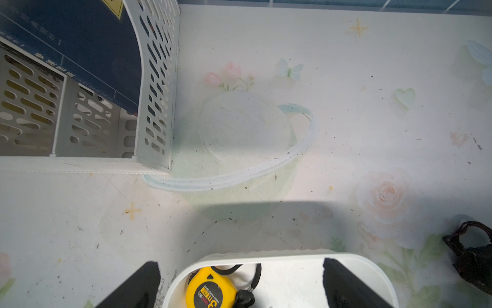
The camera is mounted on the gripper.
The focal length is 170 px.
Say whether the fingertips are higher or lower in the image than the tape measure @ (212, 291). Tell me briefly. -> The fingertips are higher in the image.
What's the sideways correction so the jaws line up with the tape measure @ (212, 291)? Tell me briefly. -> Estimate: 3.4 cm to the left.
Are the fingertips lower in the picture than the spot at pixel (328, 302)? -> No.
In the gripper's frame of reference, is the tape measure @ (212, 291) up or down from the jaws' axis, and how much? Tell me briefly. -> Looks like 13.7 cm down.
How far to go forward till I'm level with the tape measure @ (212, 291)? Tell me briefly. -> About 6.1 cm.
